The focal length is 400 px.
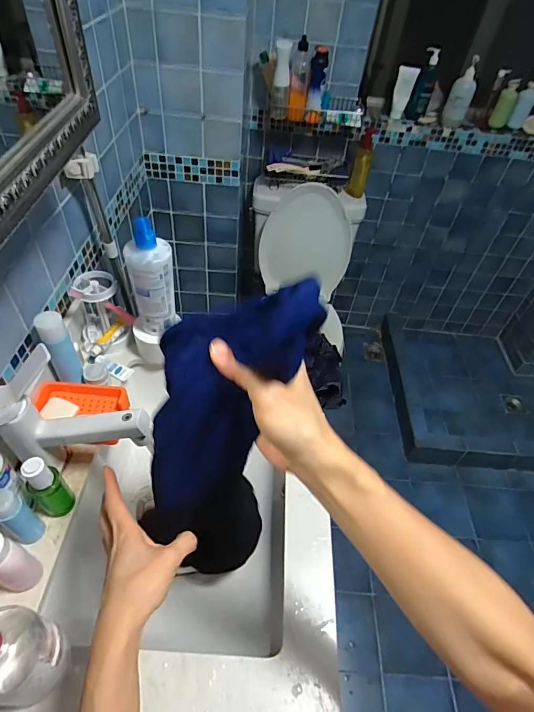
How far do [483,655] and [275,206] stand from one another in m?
1.378

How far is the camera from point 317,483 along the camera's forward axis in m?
0.299

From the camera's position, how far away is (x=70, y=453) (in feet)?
2.022

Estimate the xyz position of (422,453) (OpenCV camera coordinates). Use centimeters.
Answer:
(61.3, 38.7, 158.2)

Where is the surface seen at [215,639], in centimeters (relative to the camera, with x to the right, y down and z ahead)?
(-7.2, 39.8, 56.1)

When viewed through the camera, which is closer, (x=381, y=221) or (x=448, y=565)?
(x=448, y=565)

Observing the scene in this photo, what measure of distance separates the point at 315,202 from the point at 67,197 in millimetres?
869

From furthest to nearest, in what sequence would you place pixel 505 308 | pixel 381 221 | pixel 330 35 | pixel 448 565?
pixel 505 308 > pixel 381 221 > pixel 330 35 > pixel 448 565

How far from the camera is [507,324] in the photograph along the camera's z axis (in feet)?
6.588

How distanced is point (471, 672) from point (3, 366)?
62.7 cm

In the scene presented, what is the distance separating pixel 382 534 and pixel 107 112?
3.073 feet

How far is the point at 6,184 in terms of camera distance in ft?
1.035

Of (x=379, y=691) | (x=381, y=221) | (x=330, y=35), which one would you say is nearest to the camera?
(x=379, y=691)

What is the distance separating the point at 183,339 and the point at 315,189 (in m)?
1.194

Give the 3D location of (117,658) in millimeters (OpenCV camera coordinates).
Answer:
(-116, 235, 311)

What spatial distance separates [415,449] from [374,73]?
1.398 m

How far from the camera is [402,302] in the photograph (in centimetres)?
198.4

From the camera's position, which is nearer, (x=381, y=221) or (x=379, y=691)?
(x=379, y=691)

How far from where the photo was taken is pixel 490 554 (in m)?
1.463

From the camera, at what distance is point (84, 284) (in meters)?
0.677

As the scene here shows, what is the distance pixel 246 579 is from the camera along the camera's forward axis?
609mm

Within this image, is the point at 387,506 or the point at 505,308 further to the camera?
the point at 505,308

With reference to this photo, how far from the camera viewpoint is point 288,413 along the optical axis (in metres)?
0.285
